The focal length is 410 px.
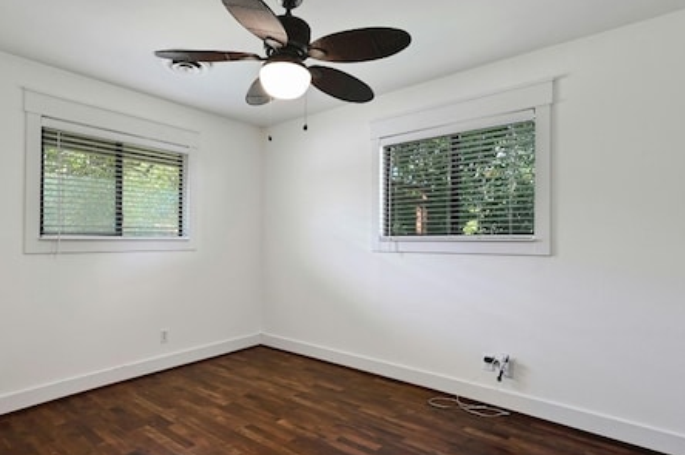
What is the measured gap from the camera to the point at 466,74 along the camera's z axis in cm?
328

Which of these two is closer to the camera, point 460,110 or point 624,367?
point 624,367

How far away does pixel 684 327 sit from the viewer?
8.14 feet

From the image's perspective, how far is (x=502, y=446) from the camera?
250 centimetres

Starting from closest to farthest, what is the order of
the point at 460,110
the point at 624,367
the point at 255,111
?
the point at 624,367
the point at 460,110
the point at 255,111

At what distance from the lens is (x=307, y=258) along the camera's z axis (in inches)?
168

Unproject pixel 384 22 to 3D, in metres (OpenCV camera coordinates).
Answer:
(0.24, -1.22, 2.52)

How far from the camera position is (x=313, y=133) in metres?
4.25

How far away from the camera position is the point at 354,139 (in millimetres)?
3942

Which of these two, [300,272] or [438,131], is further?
[300,272]

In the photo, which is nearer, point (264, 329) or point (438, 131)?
point (438, 131)

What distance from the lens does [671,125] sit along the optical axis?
99.8 inches

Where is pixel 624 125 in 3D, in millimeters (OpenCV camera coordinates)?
(1690, -613, 2671)

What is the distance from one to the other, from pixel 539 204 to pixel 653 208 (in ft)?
1.97

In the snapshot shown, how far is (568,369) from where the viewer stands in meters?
2.82

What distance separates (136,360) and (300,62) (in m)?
2.91

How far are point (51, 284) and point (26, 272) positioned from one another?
0.63 ft

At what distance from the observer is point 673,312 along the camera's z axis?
251 centimetres

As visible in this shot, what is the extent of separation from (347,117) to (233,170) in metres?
1.36

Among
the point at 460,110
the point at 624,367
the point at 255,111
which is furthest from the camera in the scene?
the point at 255,111

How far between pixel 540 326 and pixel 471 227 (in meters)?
0.83

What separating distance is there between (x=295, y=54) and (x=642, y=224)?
2242mm

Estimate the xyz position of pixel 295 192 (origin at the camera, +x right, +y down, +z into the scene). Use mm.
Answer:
(-520, -376, 4399)
